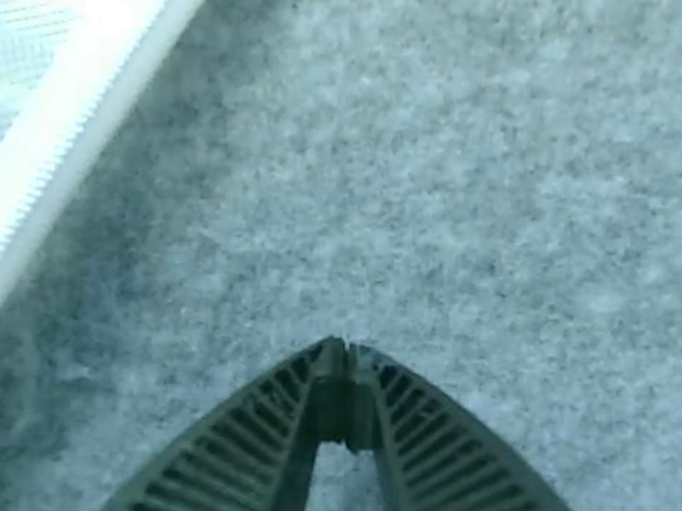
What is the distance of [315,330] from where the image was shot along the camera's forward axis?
137mm

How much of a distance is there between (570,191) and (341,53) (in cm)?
5.9

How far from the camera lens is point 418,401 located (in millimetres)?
112

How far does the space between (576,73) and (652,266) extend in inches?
1.75

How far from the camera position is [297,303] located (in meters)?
0.138

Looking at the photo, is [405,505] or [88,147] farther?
[88,147]

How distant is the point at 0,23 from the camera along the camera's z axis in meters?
0.153

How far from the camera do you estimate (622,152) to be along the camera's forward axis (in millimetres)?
134

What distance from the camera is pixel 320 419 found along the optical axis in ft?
0.374

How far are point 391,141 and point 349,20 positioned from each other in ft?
0.097

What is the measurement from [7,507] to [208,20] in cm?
11.2

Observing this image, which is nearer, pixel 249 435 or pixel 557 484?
pixel 249 435

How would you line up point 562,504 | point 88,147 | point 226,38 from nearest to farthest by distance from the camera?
1. point 562,504
2. point 88,147
3. point 226,38

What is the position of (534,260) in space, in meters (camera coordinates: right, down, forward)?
(0.041, 0.001, 0.134)

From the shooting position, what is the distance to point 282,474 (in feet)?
0.306

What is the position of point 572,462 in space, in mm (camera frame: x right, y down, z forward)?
(46, 41, 128)

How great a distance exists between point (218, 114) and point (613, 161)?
8.7 centimetres

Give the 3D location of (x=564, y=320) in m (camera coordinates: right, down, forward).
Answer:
(0.046, 0.014, 0.131)

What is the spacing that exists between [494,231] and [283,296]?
47 mm

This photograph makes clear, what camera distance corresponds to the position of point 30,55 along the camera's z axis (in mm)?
151

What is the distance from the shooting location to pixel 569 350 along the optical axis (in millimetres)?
131

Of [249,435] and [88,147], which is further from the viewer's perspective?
[88,147]

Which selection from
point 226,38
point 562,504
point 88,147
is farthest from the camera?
point 226,38
